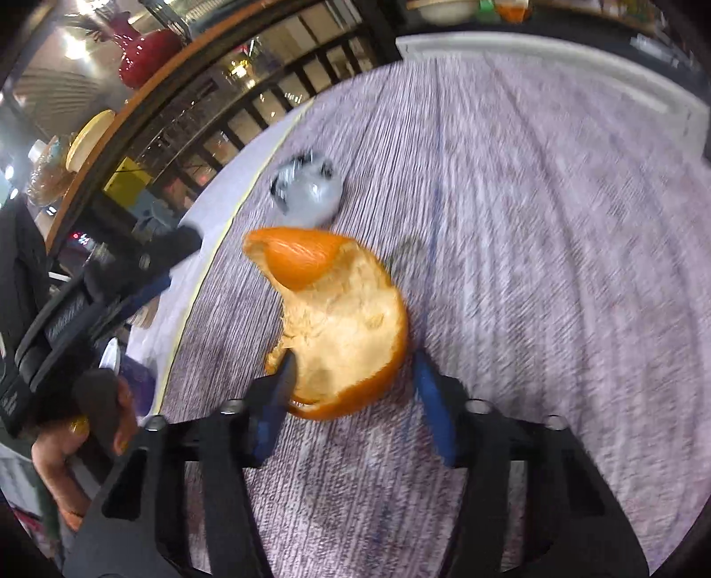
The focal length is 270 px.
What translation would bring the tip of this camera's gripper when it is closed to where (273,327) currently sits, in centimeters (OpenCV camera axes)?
(-6.2, -0.8, 6.1)

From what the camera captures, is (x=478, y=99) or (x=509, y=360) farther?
(x=478, y=99)

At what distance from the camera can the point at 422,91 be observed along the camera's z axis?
0.28 metres

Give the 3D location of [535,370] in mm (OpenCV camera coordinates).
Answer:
(83, 38, 103)

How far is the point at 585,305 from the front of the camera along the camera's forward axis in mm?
102

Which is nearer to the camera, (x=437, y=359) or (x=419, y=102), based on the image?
(x=437, y=359)

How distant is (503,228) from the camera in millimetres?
145

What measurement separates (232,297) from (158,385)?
0.472ft

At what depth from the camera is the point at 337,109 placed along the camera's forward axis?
356 mm

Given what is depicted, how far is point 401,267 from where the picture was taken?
0.542ft

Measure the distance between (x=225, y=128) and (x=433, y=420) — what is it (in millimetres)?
1296

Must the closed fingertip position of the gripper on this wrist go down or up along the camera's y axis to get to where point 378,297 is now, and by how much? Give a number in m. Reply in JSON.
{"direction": "up", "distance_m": 0.032}

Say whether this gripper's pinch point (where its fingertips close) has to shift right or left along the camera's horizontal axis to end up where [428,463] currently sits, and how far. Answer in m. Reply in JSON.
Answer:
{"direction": "right", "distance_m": 0.032}

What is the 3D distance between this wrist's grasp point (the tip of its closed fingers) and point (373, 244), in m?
0.09

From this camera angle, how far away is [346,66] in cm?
102.7

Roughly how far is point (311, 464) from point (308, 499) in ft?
0.07

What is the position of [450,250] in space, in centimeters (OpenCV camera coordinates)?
(5.5, -2.2, 15.5)

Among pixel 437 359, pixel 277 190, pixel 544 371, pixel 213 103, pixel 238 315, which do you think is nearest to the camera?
pixel 544 371

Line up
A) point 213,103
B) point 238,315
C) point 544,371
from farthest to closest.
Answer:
1. point 213,103
2. point 238,315
3. point 544,371

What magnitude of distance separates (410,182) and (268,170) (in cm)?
23.6

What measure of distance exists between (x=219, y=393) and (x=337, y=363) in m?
0.14

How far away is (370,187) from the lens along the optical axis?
0.22 meters

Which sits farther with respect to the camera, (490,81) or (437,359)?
(490,81)

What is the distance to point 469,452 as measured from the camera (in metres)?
0.06

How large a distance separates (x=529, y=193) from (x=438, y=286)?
0.298ft

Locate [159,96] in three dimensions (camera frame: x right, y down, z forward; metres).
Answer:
(-0.584, -0.566, 0.495)

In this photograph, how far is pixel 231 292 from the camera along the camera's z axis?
23.8cm
